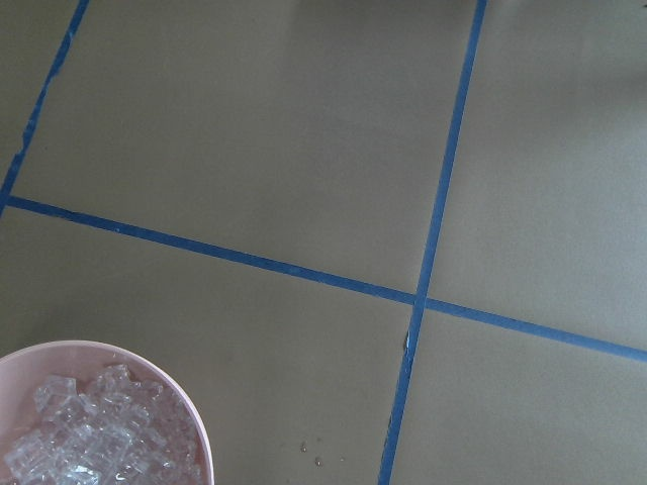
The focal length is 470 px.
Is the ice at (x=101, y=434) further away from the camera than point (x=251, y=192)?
No.
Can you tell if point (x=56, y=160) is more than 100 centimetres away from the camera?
No.
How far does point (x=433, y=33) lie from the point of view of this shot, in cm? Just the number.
49.3
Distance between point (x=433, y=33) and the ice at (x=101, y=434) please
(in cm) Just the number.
48.5
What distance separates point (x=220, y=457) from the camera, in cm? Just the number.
40.1
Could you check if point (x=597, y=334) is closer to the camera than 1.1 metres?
Yes.
